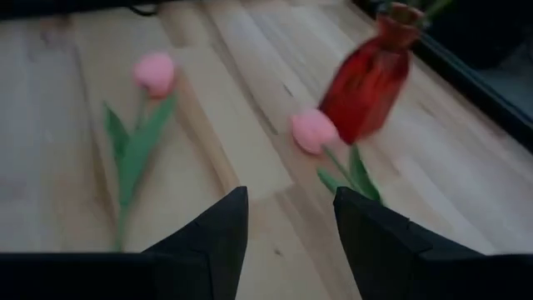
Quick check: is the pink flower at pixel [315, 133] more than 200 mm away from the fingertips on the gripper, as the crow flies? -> no
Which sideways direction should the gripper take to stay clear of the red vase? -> left
